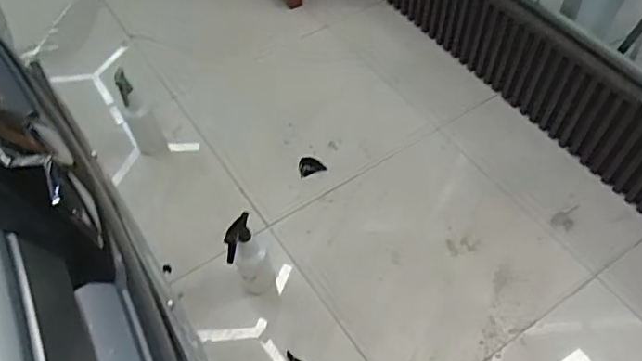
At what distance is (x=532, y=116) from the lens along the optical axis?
5.284ft

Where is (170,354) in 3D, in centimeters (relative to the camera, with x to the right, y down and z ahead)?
(-11.9, 13.8, 42.5)

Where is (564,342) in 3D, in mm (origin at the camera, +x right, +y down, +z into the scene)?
(563, 376, 1244)

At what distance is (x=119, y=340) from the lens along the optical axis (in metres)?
0.389

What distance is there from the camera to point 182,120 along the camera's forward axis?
1698 millimetres

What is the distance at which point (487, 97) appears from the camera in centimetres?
167.0

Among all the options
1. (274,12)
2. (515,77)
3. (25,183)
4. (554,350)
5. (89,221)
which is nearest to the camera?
(25,183)

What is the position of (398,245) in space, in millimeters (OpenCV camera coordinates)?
(200, 168, 1400)

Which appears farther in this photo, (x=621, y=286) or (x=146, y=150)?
(x=146, y=150)

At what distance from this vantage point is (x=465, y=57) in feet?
5.732

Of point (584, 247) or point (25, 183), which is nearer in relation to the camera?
point (25, 183)

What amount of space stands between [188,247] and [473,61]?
1.048 metres

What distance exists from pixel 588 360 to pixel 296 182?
87.2 cm

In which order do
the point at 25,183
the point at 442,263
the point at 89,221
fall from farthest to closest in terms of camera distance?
the point at 442,263 > the point at 89,221 > the point at 25,183

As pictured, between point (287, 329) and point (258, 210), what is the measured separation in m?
0.364

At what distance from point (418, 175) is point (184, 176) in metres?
0.707

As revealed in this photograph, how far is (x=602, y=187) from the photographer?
1.485 m

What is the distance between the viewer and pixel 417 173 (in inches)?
63.43

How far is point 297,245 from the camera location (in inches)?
55.63

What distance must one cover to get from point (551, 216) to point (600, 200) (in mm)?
142

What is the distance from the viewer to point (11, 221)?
0.373m

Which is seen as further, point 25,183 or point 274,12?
point 274,12

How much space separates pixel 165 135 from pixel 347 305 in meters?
0.784
